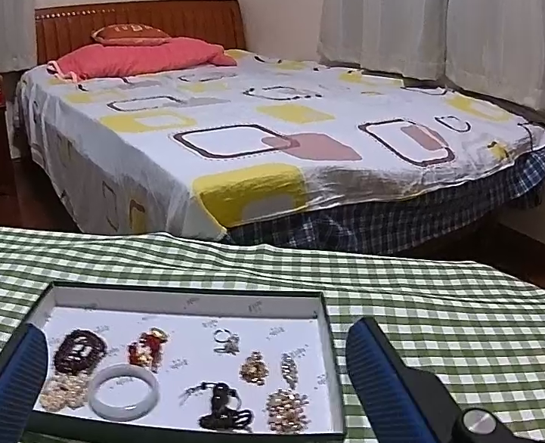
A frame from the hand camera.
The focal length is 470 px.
depth to the shallow dark-rimmed tray near x=57, y=428	343 millimetres.
depth to the red charm near x=149, y=346	480 millimetres.
depth to the black pendant near x=224, y=407	403 millimetres.
